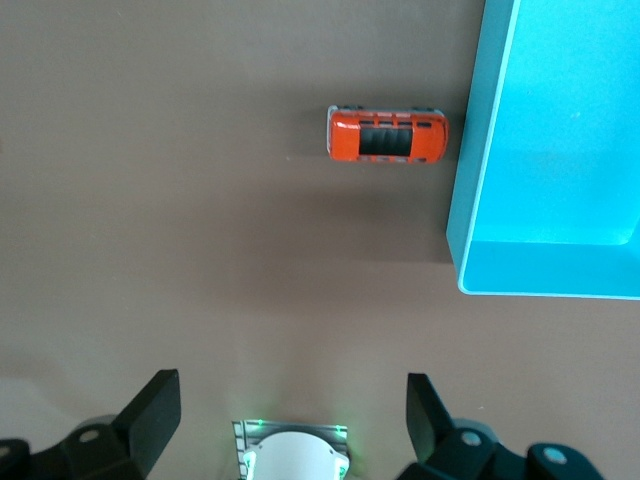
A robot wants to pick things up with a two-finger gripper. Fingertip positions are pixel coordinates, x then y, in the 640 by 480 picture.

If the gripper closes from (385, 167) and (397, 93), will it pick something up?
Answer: Yes

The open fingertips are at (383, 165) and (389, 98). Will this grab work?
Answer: Yes

